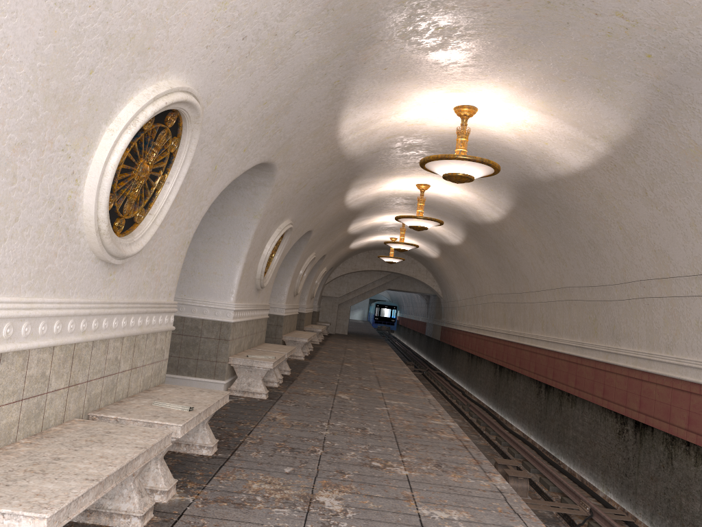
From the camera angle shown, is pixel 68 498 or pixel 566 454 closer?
pixel 68 498

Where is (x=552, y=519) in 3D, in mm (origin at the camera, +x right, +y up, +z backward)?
(2694, -3428, -8140)

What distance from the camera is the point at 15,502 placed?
2.27 m

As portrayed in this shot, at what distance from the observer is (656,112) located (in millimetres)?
5879

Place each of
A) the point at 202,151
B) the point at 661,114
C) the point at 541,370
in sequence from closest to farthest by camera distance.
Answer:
1. the point at 202,151
2. the point at 661,114
3. the point at 541,370

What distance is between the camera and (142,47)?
10.4ft

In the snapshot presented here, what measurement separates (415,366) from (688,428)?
22.2m

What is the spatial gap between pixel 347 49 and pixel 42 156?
10.3 feet

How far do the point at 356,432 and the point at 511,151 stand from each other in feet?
15.4

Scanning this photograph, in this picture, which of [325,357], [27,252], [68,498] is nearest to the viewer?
[68,498]

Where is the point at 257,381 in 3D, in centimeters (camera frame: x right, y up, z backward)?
(-127, -159, -824)

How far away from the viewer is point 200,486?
4.25 meters

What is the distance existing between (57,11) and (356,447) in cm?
471

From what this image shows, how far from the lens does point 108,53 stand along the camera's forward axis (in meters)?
2.95

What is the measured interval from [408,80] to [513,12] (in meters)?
1.63

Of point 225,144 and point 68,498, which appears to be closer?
point 68,498

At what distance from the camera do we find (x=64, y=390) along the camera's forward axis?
11.6ft

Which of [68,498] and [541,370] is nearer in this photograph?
[68,498]

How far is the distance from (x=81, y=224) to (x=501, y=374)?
14.3 meters

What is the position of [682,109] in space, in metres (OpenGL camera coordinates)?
(3.03, 1.41, -5.55)

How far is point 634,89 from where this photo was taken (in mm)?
5778

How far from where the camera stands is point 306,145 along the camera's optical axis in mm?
7194

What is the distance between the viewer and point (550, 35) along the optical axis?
5467 mm
